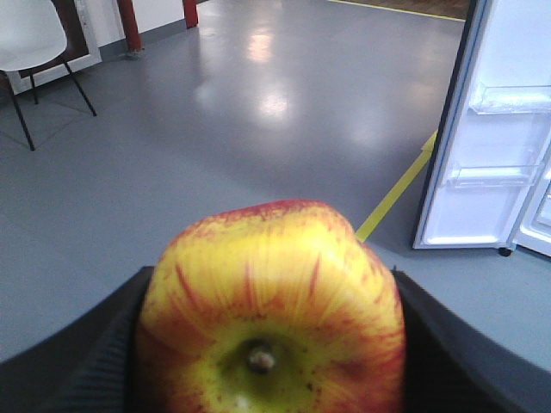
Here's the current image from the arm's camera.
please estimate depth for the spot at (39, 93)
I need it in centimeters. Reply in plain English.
The depth of the spot at (39, 93) is 309.3 cm.
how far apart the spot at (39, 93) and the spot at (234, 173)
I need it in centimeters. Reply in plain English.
Straight-line distance, the spot at (39, 93) to the spot at (234, 173): 182.9 cm.
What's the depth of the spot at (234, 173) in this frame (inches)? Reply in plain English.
The z-distance from the camera to the spot at (234, 173) is 87.7 in.
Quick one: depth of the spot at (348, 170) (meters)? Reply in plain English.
The spot at (348, 170) lies at roughly 2.223 m from the camera.
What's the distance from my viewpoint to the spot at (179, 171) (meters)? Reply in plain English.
The spot at (179, 171) lies at roughly 2.253 m from the camera.
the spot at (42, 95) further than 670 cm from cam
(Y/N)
N
